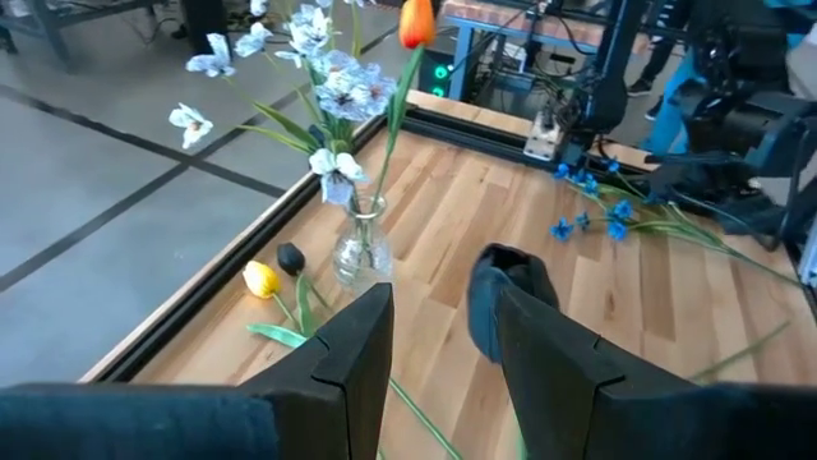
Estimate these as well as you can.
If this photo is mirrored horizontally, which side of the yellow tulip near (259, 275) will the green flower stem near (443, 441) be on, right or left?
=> Left.
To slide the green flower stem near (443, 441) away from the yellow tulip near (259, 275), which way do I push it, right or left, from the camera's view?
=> Right.
